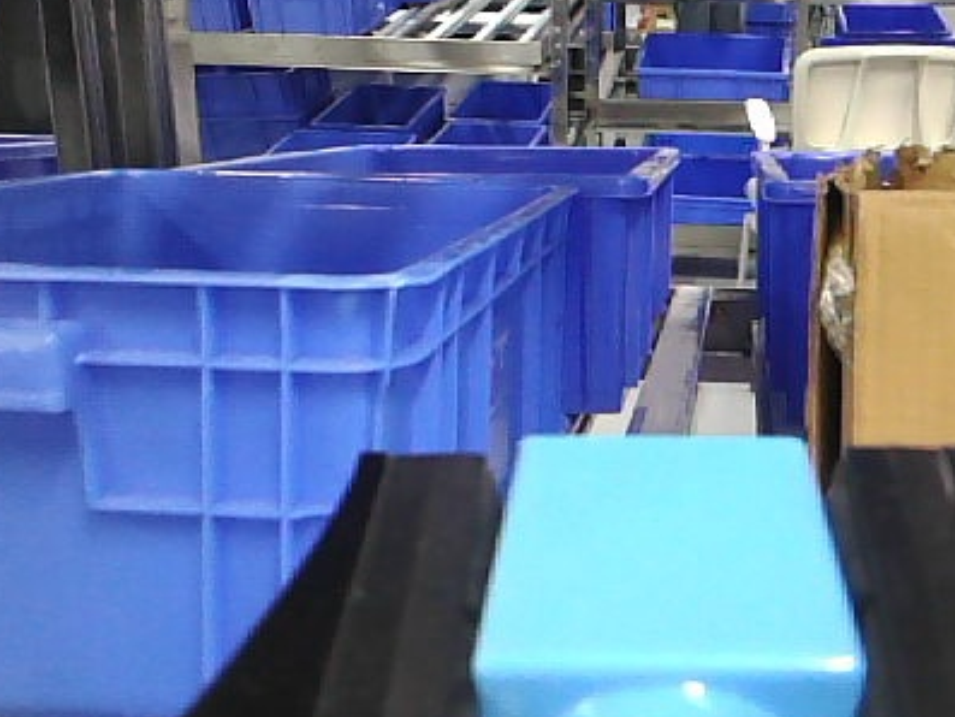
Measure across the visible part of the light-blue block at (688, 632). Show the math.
Actual size ≈ 2.8 cm
Edge pixels: (479, 632), (857, 632)
Size in the image = 857 − 479 = 378 px
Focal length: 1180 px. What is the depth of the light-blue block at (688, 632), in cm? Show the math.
Depth = focal length × actual size ÷ size in the image = 1180 × 2.8 ÷ 378 = 8.7 cm
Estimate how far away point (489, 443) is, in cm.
54.4
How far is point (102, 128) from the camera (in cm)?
110.1
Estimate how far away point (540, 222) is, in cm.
66.1
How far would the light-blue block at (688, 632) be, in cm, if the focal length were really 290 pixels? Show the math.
Depth = focal length × actual size ÷ size in the image = 290 × 2.8 ÷ 378 = 2.1 cm
